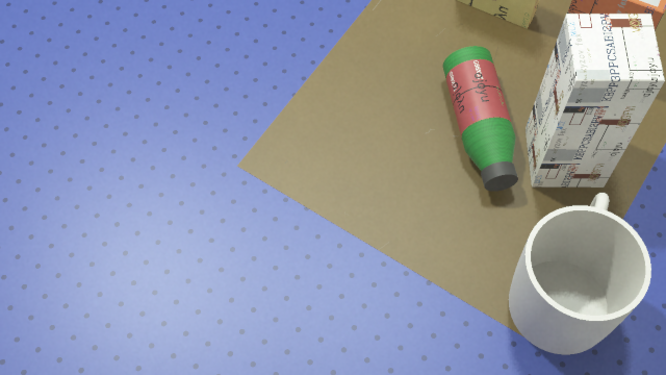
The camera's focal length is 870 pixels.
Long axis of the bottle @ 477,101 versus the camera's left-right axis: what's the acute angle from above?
81 degrees
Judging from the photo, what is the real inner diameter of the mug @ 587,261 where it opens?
8.5 cm
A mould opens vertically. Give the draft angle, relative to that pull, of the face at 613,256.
2 degrees
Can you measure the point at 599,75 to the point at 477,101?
15.3 cm
